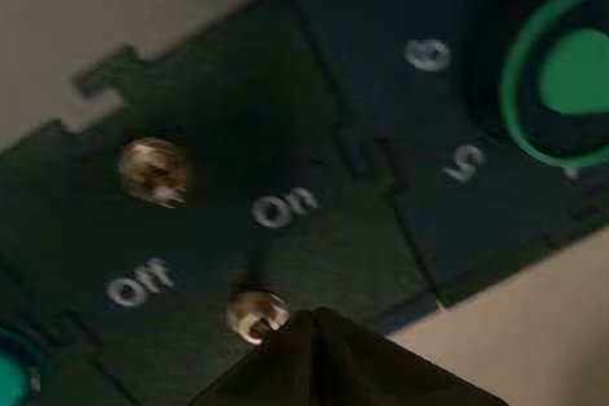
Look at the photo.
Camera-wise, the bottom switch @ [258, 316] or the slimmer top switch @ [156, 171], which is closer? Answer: the slimmer top switch
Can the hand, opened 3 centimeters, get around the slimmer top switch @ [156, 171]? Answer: yep
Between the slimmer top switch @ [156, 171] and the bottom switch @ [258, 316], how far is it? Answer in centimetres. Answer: roughly 5.2 centimeters
